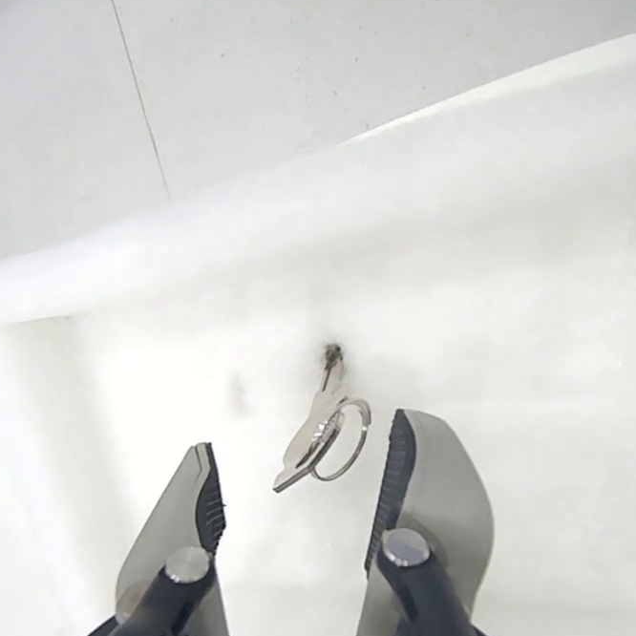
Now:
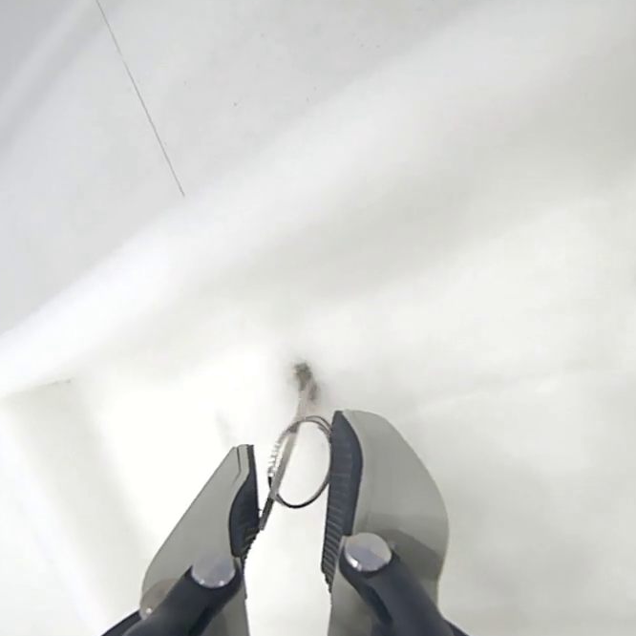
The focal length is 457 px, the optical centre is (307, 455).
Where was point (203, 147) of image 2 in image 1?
[184, 92]
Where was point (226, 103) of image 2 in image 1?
[216, 52]
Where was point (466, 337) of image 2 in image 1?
[497, 350]
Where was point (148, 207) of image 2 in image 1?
[114, 143]
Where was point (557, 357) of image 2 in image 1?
[572, 381]
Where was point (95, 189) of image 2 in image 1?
[56, 112]
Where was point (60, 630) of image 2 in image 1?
out of view
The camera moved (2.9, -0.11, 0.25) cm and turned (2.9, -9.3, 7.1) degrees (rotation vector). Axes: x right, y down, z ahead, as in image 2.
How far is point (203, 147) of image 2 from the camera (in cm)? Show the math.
Same point in image 1: (184, 92)
Lens distortion: too large to triangulate
Depth by eye ≈ 75.0 cm
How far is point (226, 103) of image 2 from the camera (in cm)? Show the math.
Same point in image 1: (216, 52)
Lens distortion: too large to triangulate
Depth by eye ≈ 71.2 cm
